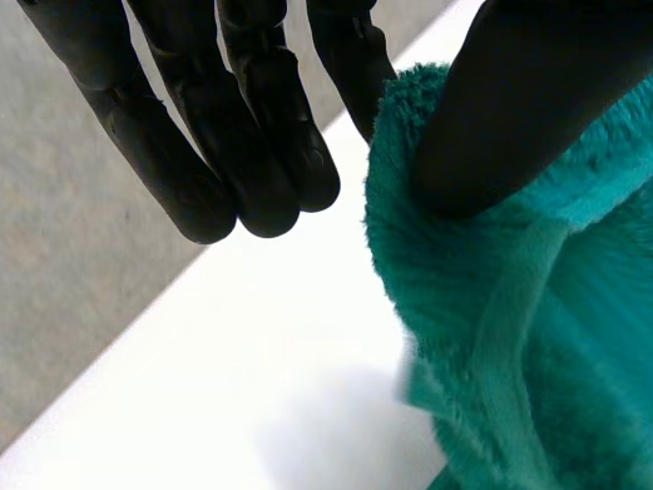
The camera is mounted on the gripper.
<question>Point (x=211, y=275) vs point (x=224, y=456): is the first one nearer the camera? Reply YES or NO.</question>
<answer>NO.</answer>
<question>State how much farther from the camera point (x=43, y=382) is than point (x=293, y=397). In centimetres, please. Write numbers in words.</question>
<answer>Fifteen centimetres.</answer>
<question>please estimate depth for point (x=433, y=11)
In centimetres, please. Write numbers in words.</question>
<answer>Seventy-eight centimetres.</answer>
<question>Determine the distance from point (x=211, y=275) to point (x=43, y=382). In centimetres, please. Write numbers in words.</question>
<answer>Twenty-three centimetres.</answer>
